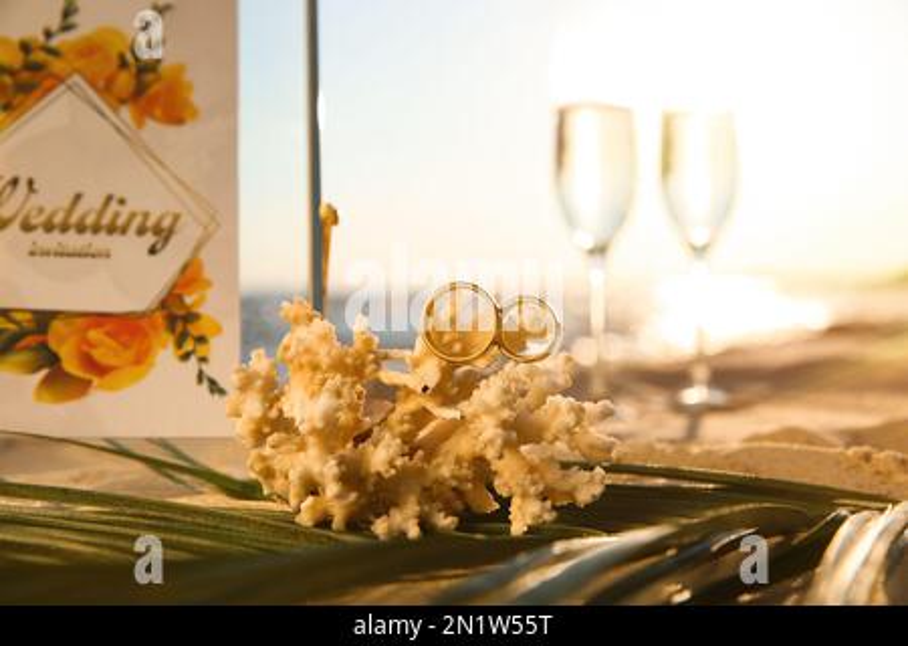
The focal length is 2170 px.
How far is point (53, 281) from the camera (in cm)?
169.2
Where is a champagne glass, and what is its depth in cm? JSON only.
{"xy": [699, 217], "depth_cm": 158.3}
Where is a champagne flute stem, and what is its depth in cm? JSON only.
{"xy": [701, 328], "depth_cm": 162.5}
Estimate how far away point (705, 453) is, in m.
1.736
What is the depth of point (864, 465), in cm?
168.9
